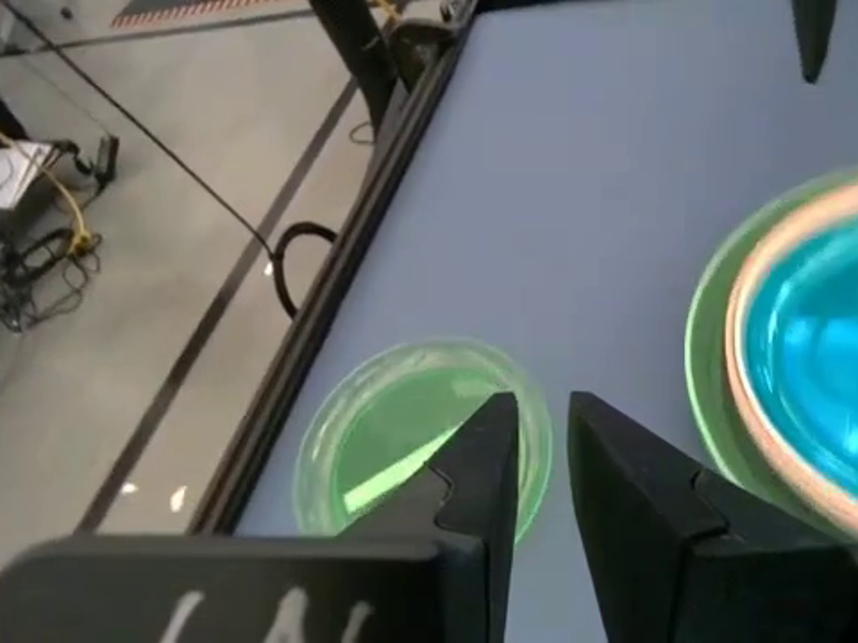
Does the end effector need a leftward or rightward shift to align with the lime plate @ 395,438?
left

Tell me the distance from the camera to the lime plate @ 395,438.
~0.366 meters

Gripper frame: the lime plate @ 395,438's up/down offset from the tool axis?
down 0.135 meters

